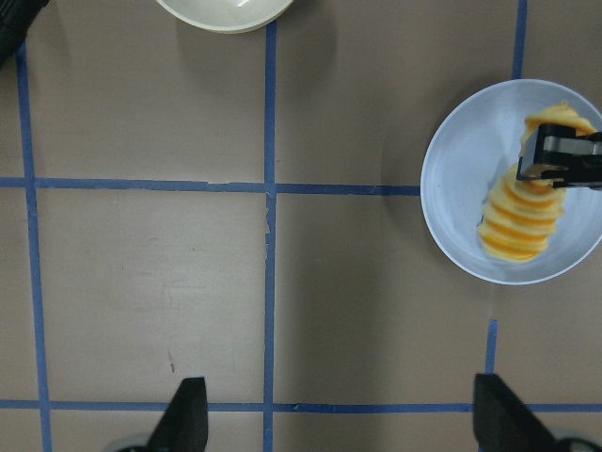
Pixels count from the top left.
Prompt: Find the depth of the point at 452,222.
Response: ~44.9 cm.

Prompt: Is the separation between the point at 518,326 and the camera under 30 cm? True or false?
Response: False.

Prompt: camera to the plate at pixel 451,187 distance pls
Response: ~44.5 cm.

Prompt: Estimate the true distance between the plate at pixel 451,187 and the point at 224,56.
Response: ~26.1 cm.

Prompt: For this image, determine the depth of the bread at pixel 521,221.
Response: ~41.2 cm.

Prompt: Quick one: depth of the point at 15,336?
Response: ~45.8 cm.

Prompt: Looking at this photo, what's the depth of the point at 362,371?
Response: ~47.3 cm.

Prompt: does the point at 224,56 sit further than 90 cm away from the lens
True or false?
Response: False.

